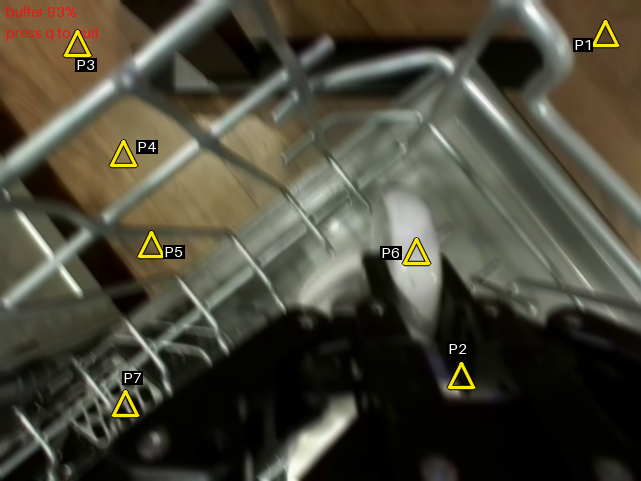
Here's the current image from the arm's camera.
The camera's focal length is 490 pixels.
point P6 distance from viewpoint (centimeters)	15.9
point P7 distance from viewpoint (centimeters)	48.6
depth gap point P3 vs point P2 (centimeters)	76.4
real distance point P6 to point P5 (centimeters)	82.8
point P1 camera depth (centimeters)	81.7
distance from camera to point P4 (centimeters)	90.7
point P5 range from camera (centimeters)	91.2
